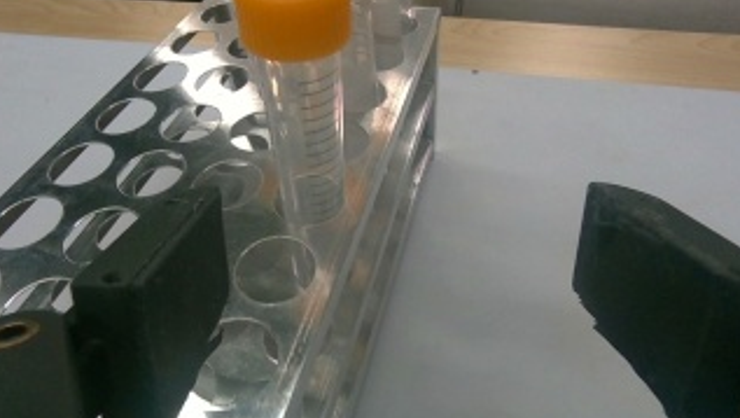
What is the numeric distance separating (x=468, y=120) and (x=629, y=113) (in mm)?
84

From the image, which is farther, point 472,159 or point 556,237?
point 472,159

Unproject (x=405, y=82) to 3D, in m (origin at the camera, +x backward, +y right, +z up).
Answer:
(-0.167, 0.011, 0.041)

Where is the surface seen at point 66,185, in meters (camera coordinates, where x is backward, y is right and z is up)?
(-0.140, -0.085, 0.006)

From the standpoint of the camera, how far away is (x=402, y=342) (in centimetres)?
18.3

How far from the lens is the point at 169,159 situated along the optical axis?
14.5 centimetres

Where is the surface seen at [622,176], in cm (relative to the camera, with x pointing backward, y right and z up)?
(-23.5, 11.6, 1.5)

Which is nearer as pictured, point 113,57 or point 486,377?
point 486,377

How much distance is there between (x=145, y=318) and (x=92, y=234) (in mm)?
74

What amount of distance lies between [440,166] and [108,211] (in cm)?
15.4

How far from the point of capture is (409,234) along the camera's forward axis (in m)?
0.218

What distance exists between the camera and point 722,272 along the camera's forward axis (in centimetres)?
6.9

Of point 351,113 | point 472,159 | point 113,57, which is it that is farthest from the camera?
point 113,57

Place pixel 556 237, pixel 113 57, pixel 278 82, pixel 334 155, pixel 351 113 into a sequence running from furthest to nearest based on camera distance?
pixel 113 57 → pixel 556 237 → pixel 351 113 → pixel 334 155 → pixel 278 82

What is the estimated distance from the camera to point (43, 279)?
0.387 feet

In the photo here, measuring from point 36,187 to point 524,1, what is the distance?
1945mm

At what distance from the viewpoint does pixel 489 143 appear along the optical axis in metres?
0.255

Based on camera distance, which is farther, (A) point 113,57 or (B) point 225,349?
(A) point 113,57

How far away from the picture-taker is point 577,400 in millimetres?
165

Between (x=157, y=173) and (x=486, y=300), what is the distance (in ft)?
0.407

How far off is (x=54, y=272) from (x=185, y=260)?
62 mm

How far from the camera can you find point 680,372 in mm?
76

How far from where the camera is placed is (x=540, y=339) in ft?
0.593
